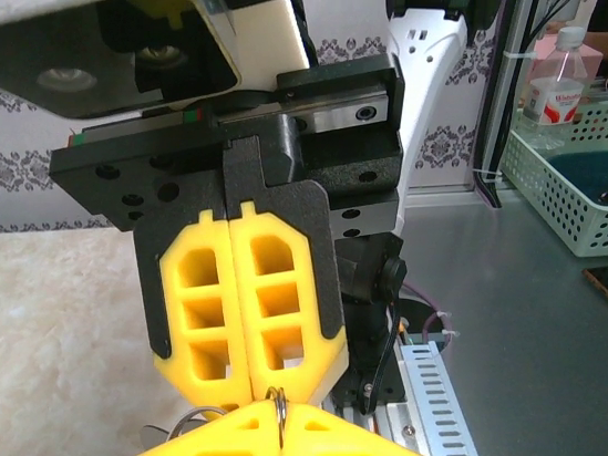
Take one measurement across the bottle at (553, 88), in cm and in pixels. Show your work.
Real span ≈ 7.0 cm
Opposite edges: (531, 81), (580, 97)
Apparent span = sqrt((580 - 531)^2 + (97 - 81)^2) = 52 px
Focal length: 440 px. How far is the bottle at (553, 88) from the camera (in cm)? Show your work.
Depth = focal length * real span / apparent span = 440 * 7.0 / 52 = 59.2 cm
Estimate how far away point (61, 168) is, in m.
0.119
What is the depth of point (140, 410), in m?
0.429
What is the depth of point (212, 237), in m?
0.112
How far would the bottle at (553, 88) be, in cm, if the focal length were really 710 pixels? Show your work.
Depth = focal length * real span / apparent span = 710 * 7.0 / 52 = 95.6 cm
